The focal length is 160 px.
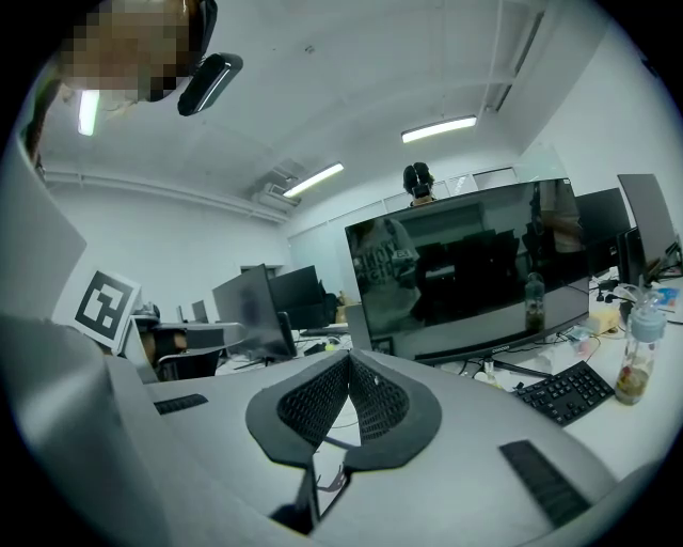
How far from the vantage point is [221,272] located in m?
2.478

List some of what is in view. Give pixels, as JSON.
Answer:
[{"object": "bottle", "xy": [638, 362]}]

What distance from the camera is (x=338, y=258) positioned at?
131.57 inches

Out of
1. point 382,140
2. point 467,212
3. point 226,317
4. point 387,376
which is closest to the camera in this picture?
point 387,376

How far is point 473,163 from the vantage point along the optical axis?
2.130 m

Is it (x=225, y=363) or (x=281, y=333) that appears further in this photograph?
(x=225, y=363)

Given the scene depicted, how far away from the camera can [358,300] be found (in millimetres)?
3213

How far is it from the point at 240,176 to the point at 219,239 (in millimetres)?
1300

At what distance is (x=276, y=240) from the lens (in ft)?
12.478

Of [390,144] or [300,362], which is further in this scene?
[390,144]

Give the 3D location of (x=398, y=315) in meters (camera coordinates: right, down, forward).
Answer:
(0.113, 0.097, 0.347)

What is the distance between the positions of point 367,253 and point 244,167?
11.093 feet

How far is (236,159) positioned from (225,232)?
1.364m

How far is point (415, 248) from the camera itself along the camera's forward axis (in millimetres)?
323

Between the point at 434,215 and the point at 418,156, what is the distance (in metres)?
3.230

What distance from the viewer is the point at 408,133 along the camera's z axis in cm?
178.6

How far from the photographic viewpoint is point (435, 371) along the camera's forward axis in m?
0.072

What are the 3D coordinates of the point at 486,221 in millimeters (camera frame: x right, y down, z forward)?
(284, -105, 265)
